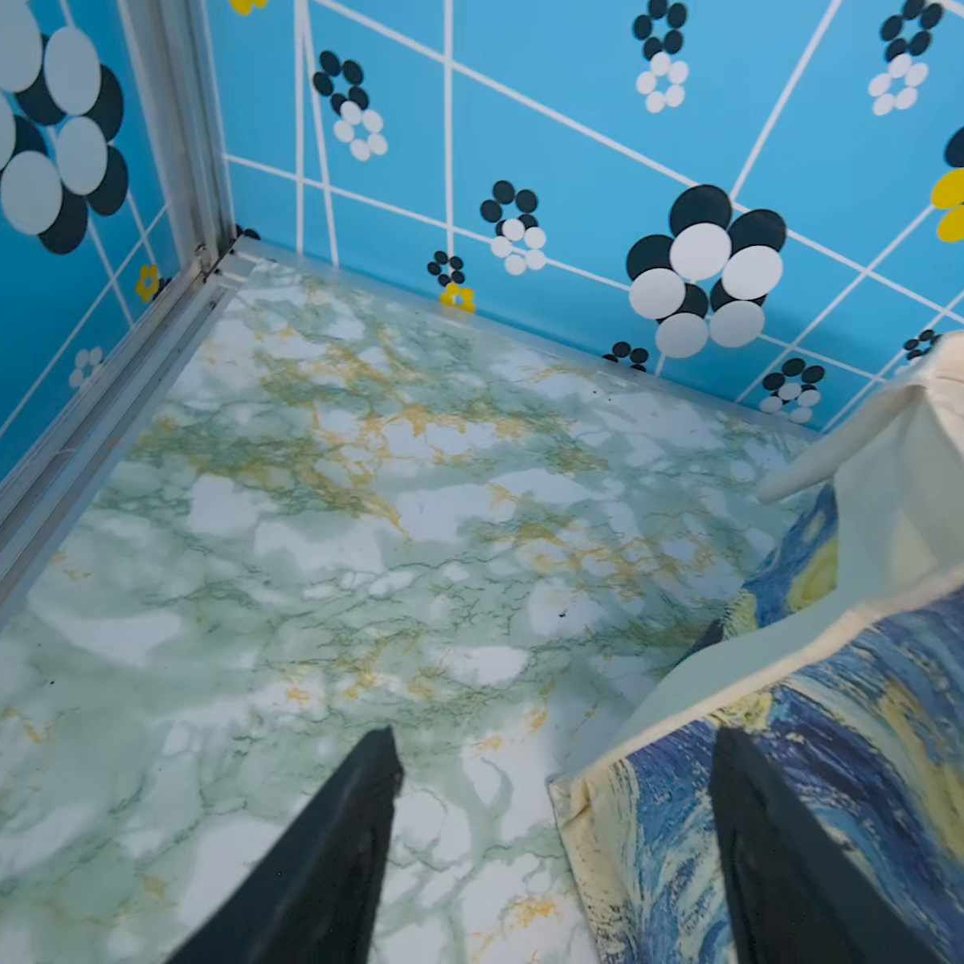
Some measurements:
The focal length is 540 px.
Under 4.6 in from my fingertips to the bag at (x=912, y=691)? Reply YES or NO.

NO

